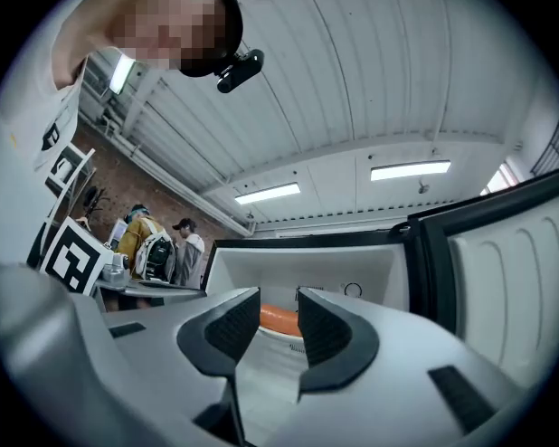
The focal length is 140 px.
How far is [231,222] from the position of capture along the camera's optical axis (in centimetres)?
329.7

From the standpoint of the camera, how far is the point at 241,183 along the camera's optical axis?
226.6 centimetres

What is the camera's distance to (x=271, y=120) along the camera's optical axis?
4.671 feet

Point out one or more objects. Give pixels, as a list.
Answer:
- orange food (275, 317)

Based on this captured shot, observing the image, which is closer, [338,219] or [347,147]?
[347,147]

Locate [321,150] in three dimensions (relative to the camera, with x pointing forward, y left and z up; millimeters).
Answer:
(1635, -557, 961)

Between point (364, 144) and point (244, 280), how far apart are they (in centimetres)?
189.6

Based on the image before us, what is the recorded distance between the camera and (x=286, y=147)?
174.9 centimetres

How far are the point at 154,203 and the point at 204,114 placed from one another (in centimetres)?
185.1

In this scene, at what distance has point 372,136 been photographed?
136.2 centimetres

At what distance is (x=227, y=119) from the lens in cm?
142.5

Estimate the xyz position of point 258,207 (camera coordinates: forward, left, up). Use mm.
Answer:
(3288, 519, 387)

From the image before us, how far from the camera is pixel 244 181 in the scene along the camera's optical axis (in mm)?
2222

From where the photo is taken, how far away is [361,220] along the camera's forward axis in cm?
288.0

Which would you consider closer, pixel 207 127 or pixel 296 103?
pixel 296 103

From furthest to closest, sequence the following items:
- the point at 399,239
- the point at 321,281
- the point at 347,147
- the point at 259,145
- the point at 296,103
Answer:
the point at 259,145
the point at 347,147
the point at 296,103
the point at 321,281
the point at 399,239

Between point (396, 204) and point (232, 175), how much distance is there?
347.0 centimetres

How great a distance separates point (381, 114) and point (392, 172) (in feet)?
2.322
